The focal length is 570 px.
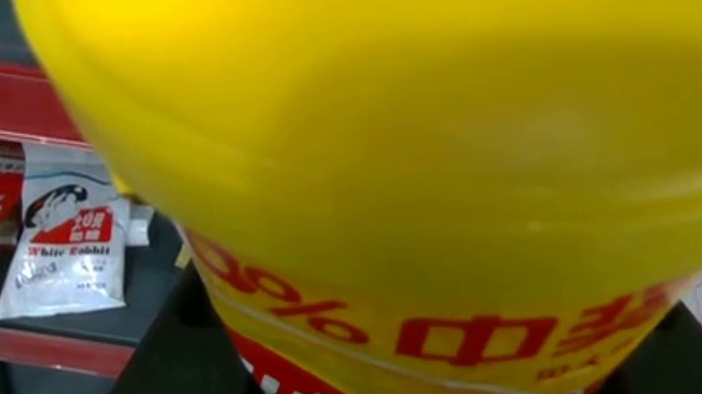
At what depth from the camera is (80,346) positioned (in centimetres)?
62.9

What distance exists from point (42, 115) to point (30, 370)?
88.3 centimetres

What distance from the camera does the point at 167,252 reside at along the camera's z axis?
683mm

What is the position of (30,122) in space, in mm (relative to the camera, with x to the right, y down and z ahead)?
(-161, -38, 283)

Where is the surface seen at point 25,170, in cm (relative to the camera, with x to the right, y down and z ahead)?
(-39.8, -3.2, 69.2)

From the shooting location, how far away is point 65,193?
66.7 centimetres

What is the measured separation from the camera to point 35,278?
0.636 m

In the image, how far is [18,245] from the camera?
0.646 meters

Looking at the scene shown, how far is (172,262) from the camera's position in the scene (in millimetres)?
677

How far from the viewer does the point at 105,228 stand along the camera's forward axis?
65.4 centimetres

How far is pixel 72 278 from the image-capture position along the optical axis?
63.7 cm

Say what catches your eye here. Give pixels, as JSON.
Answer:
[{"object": "yellow lid", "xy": [430, 125]}]
